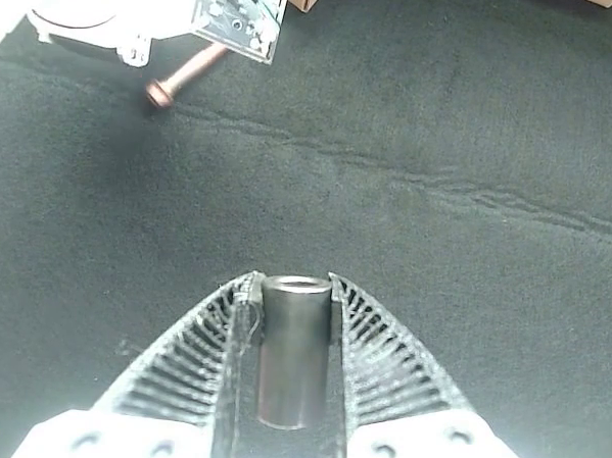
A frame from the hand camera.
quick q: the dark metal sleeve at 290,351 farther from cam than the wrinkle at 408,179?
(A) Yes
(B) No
B
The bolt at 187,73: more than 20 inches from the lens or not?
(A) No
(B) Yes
A
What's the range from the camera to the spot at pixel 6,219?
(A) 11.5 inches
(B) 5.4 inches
A
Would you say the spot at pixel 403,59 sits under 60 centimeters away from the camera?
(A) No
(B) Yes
B
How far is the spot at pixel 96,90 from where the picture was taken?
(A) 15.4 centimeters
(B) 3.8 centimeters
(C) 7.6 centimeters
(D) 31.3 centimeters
D
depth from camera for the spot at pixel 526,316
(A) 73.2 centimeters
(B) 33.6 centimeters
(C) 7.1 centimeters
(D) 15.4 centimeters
B
